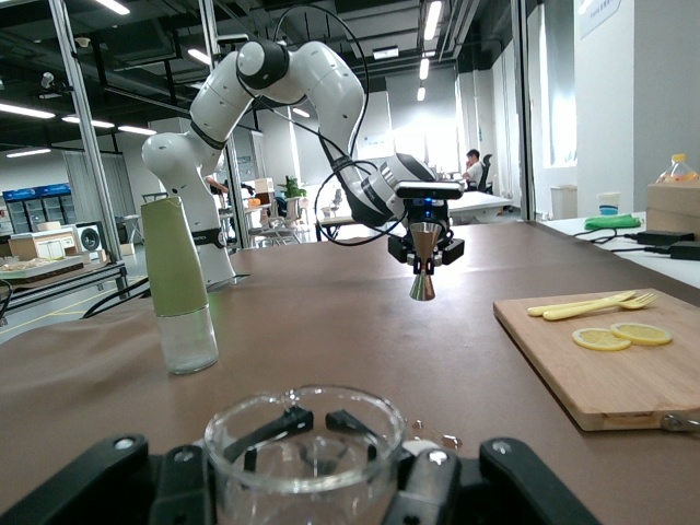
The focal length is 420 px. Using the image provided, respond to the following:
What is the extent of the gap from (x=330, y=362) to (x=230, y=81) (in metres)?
0.68

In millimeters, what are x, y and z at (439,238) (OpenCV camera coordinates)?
(128, -38, 629)

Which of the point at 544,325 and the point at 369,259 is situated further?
the point at 369,259

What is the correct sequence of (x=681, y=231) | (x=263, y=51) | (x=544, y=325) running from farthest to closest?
1. (x=681, y=231)
2. (x=263, y=51)
3. (x=544, y=325)

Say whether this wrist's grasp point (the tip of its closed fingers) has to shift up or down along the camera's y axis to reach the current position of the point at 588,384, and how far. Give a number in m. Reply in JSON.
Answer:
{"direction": "down", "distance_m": 0.050}

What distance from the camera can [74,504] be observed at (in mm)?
84

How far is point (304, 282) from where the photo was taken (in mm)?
1027

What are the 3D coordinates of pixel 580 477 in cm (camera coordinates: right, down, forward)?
(16.1, 15.1, 29.7)

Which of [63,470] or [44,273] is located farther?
[44,273]

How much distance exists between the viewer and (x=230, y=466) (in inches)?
3.99

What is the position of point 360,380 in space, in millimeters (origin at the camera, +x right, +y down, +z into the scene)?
(9, 134, 490)

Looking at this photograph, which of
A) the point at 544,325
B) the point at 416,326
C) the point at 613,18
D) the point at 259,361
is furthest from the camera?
the point at 613,18

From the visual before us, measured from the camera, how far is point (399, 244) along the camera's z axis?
2.204 feet

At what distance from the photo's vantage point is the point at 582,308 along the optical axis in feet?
1.82

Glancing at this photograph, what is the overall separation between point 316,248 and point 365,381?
1118mm

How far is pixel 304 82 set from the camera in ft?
2.78

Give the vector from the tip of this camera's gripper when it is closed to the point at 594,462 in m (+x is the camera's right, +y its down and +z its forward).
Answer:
(0.190, 0.087, 0.147)

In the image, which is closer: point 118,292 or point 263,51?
point 263,51

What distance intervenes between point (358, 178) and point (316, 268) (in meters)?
0.45

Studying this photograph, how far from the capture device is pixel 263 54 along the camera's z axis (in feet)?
2.72

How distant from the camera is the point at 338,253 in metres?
1.40

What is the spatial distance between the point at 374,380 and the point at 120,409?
29.5cm

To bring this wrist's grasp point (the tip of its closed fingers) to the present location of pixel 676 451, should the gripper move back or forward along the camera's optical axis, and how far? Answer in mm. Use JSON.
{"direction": "forward", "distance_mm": 148}

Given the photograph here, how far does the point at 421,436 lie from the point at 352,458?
0.912 feet

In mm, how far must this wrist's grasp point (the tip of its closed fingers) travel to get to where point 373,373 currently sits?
347

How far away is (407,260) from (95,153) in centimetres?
173.1

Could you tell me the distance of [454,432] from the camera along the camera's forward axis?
369 millimetres
